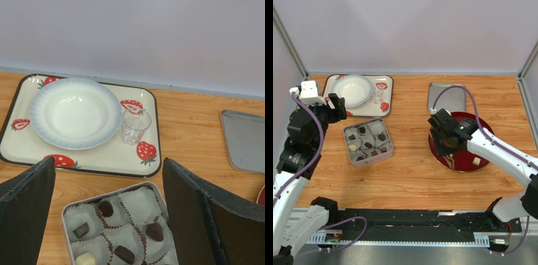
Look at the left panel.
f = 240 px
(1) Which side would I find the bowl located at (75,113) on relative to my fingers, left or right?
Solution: left
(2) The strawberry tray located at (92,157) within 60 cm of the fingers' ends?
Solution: Yes.
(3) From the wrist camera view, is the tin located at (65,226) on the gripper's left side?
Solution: Yes.
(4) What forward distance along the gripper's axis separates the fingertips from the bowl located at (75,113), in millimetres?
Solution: 323
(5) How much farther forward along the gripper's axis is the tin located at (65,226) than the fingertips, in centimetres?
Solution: 5.6
